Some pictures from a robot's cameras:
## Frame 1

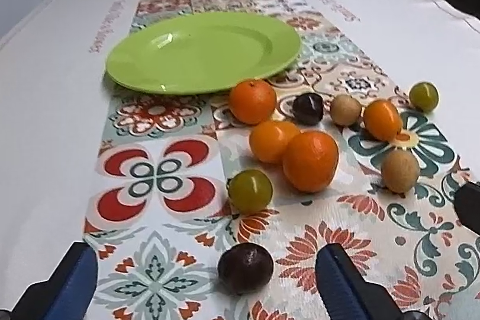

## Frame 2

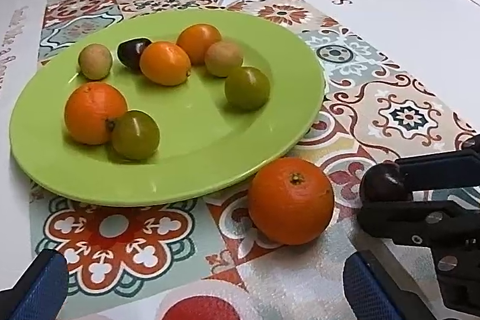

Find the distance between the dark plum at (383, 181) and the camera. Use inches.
6.2
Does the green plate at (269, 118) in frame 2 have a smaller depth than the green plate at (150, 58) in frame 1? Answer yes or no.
yes
